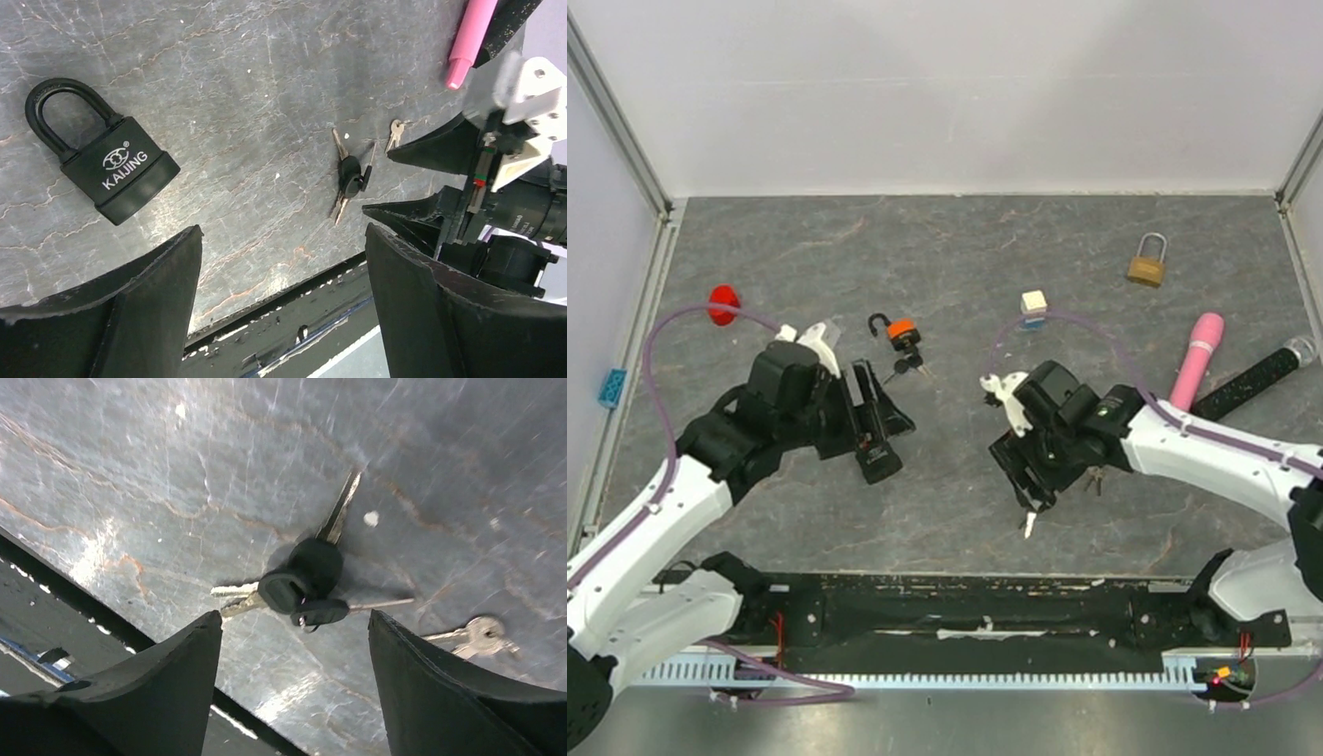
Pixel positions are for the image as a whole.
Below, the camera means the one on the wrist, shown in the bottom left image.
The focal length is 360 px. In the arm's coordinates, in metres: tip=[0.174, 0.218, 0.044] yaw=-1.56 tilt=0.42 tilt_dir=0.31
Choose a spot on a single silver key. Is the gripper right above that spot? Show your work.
Single silver key: pixel (477, 632)
Going straight down, the gripper lands at: (302, 590)
Offset right in the image ≈ 0.092 m
Offset up in the image ≈ -0.028 m
Image right, in the arm's axes = (cos(yaw), sin(yaw)) = (cos(-1.56), sin(-1.56)) = (0.011, -1.000)
Image up, in the arm's axes = (-sin(yaw), cos(yaw)) = (1.000, 0.011)
Move = offset right × image right + offset up × image up = 0.092 × (0.011, -1.000) + (-0.028) × (1.000, 0.011) = (-0.027, -0.092) m
Goal = tip + move = (0.174, 0.218) + (-0.027, -0.092) = (0.147, 0.126) m
Length of the move = √((-0.027)² + (-0.092)²) = 0.096 m
Lined up (within 0.02 m)? 0.096 ≥ 0.02, so no
